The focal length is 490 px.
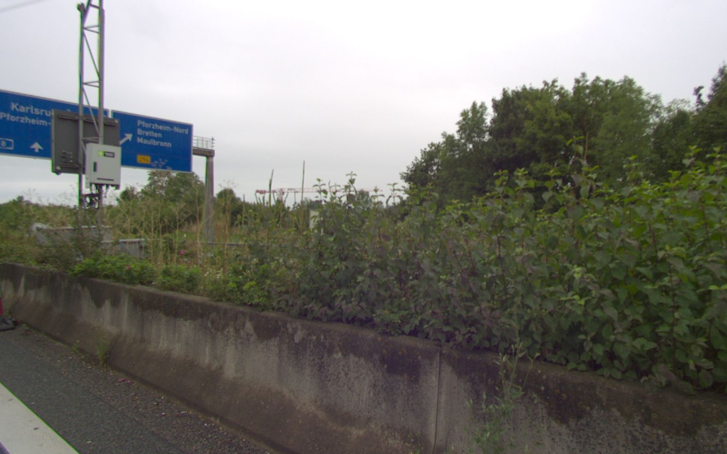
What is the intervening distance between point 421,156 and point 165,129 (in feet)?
72.1

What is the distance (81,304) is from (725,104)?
97.8 feet

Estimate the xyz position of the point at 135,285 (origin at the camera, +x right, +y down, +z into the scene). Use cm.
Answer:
(-245, 61, 536)

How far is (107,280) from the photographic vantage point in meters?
6.00

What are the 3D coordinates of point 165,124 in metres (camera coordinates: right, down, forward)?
(-16.62, -8.44, 41.47)

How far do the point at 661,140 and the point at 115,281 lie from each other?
27.7 m

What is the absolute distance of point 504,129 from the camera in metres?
33.9

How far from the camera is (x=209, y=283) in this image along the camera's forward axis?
5.52 m

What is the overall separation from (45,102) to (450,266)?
40084 millimetres

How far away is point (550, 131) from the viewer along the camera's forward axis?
31154 mm

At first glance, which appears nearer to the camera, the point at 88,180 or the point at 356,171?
the point at 356,171

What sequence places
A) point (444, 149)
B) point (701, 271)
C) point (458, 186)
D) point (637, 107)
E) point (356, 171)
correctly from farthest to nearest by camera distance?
point (444, 149) → point (458, 186) → point (637, 107) → point (356, 171) → point (701, 271)

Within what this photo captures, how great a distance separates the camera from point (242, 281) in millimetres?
5982

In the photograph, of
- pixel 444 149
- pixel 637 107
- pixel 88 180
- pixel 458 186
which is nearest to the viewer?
pixel 88 180

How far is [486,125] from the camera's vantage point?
35.5m

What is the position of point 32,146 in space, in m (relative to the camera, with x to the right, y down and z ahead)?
(-23.06, -5.46, 34.57)

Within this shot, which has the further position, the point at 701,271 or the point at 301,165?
the point at 301,165

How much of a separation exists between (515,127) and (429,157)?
9589mm

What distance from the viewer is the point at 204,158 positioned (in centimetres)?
4529

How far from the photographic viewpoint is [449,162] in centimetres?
3562

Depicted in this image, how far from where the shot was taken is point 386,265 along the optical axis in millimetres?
3524

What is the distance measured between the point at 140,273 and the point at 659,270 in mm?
5041

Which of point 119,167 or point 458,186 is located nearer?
point 119,167
